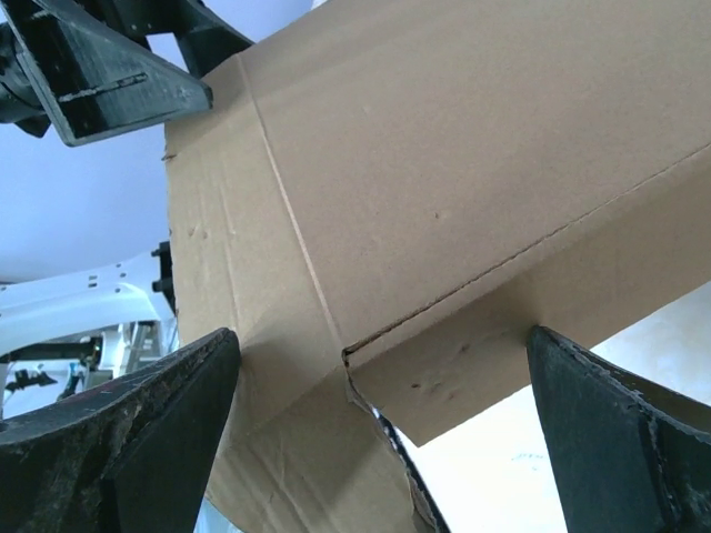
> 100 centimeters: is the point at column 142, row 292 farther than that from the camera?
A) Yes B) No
B
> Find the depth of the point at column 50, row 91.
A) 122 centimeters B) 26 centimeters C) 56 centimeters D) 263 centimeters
B
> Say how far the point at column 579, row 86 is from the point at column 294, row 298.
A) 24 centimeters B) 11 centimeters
B
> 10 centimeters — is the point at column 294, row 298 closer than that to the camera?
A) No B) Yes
A
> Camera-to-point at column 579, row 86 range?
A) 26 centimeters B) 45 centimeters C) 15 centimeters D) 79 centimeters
C
